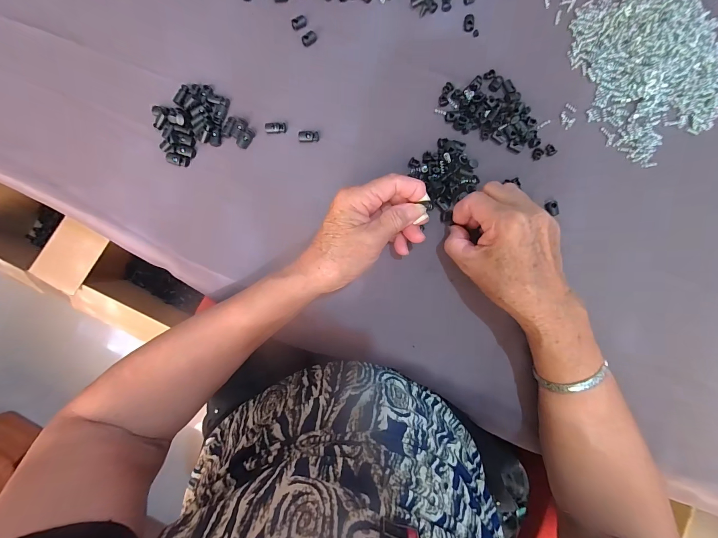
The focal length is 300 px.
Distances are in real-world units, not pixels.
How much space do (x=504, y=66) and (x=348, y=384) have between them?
0.381 m

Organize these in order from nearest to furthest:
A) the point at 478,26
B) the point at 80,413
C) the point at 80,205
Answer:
the point at 80,413, the point at 80,205, the point at 478,26

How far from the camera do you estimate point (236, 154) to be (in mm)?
318

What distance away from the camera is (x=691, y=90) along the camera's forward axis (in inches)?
13.04

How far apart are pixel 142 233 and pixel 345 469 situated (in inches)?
11.63

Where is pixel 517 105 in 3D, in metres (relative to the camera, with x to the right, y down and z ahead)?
(0.168, -0.173, 0.324)

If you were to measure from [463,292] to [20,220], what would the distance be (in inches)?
44.38

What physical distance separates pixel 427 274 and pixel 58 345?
116.9 cm

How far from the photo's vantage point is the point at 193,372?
0.255m

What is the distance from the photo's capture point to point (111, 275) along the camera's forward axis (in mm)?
689

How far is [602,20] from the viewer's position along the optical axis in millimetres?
339

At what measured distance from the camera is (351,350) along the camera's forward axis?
31.2 cm

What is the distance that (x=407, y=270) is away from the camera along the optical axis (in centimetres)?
31.3

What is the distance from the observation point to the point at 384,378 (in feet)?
1.076

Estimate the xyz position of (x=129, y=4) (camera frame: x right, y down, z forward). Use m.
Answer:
(-0.254, -0.293, 0.337)

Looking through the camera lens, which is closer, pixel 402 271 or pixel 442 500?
pixel 442 500

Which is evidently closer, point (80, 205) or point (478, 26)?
point (80, 205)

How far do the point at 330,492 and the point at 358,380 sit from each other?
0.116 m

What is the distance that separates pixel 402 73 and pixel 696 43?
30.3 centimetres

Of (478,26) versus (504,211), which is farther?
(478,26)

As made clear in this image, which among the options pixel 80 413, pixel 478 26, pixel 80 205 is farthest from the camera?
pixel 478 26

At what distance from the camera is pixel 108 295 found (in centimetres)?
66.2

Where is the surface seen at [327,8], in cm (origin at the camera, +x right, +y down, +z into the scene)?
(-3.5, -28.9, 33.7)
